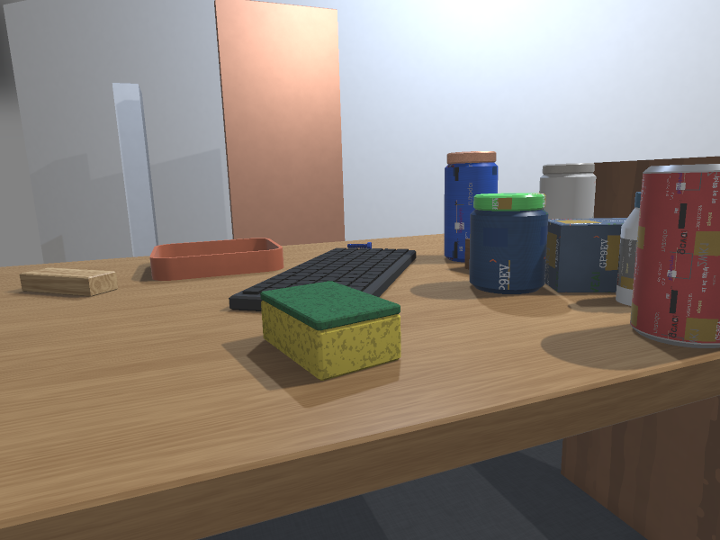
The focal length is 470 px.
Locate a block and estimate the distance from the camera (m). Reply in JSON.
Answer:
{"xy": [69, 282], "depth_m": 0.518}

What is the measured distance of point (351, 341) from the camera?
0.938ft

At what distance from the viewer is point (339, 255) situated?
643mm

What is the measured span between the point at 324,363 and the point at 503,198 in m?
0.270

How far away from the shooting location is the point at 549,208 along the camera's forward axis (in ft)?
2.349

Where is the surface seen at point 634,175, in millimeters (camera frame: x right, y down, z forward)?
(576, -197, 980)

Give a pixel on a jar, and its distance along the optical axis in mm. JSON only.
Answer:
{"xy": [508, 242], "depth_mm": 458}

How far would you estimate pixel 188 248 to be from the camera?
2.399 ft

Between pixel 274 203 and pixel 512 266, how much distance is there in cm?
187.2

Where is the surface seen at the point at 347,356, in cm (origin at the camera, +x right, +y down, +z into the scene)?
(-0.7, 5.3, 28.6)

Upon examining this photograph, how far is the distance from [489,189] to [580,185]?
0.162 meters

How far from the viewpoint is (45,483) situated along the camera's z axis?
0.191 m

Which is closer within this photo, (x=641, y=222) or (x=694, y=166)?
(x=694, y=166)

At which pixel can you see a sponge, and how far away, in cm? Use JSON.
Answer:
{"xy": [331, 328], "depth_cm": 27.8}

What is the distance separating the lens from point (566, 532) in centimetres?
106.0

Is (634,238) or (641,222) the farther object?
(634,238)

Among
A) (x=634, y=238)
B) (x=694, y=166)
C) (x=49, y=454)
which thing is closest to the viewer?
(x=49, y=454)

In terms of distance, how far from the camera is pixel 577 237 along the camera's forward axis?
0.462 m

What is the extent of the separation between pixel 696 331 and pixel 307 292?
0.266 m

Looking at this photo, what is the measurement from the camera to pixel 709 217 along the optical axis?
11.70 inches
